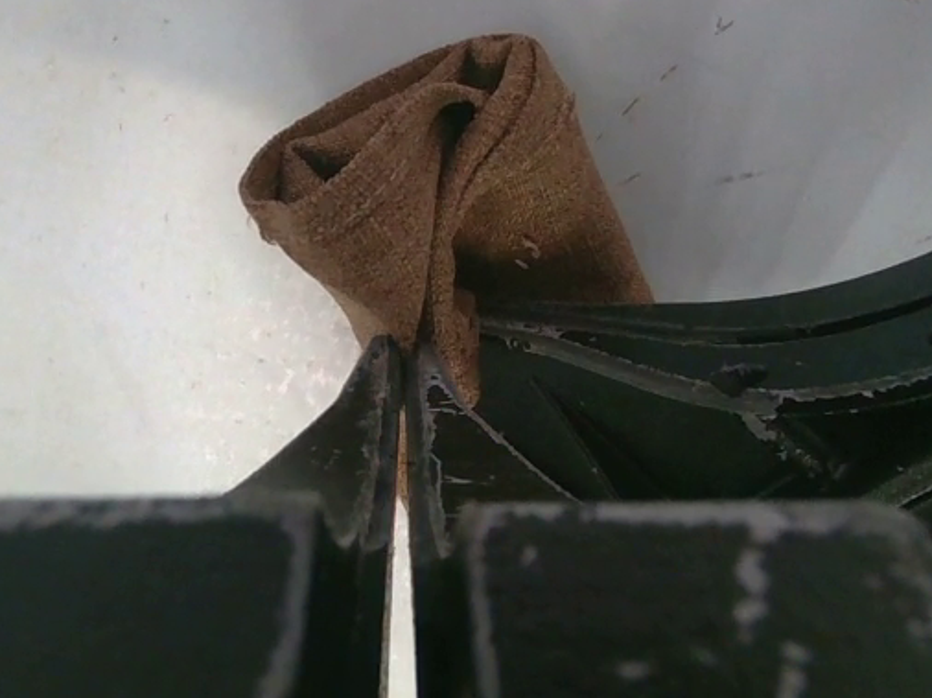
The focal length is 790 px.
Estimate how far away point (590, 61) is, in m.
0.180
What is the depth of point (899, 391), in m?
0.108
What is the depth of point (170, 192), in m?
0.184
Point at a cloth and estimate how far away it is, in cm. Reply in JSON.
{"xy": [426, 194], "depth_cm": 13.9}
